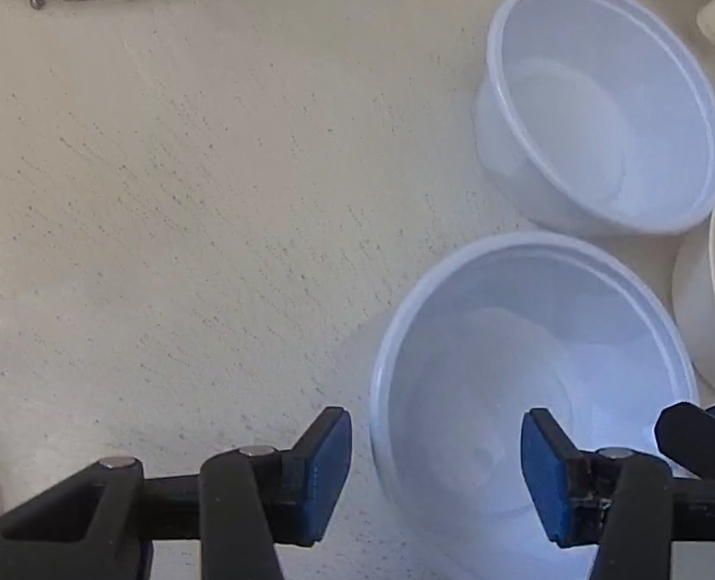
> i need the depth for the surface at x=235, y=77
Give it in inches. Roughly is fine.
9 inches
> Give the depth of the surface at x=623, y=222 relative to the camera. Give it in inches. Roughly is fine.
8 inches
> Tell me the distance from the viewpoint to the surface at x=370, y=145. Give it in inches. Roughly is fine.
10 inches
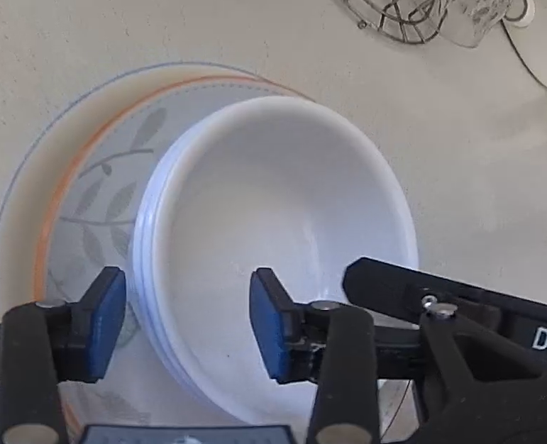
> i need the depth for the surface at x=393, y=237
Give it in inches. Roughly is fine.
8 inches
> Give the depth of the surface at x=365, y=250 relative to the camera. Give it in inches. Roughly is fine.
8 inches
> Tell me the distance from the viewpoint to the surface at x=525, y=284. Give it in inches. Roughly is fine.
17 inches
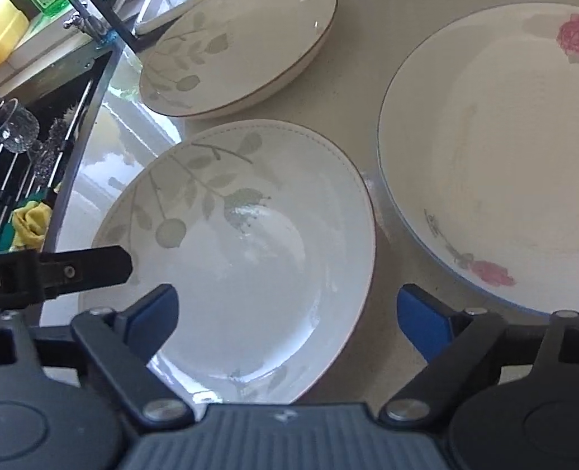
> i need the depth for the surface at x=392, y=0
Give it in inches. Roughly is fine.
12 inches
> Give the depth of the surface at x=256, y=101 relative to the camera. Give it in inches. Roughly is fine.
11 inches
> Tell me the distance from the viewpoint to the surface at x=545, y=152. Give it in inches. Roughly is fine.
8 inches
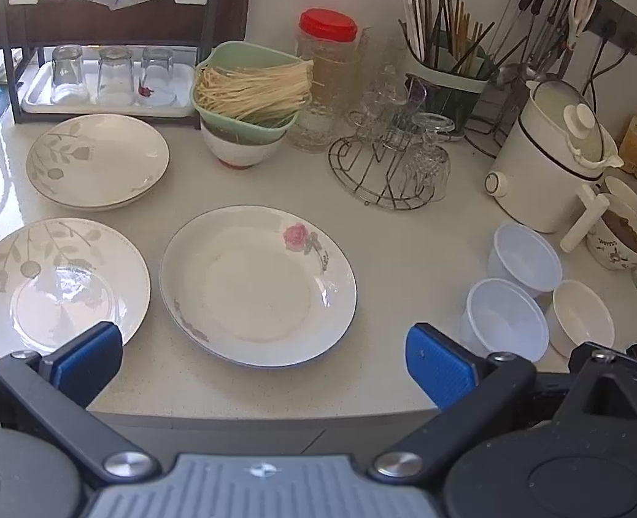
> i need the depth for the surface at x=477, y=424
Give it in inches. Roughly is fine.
3 inches
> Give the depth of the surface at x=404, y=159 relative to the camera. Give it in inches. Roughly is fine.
24 inches
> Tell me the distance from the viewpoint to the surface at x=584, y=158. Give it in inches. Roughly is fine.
23 inches
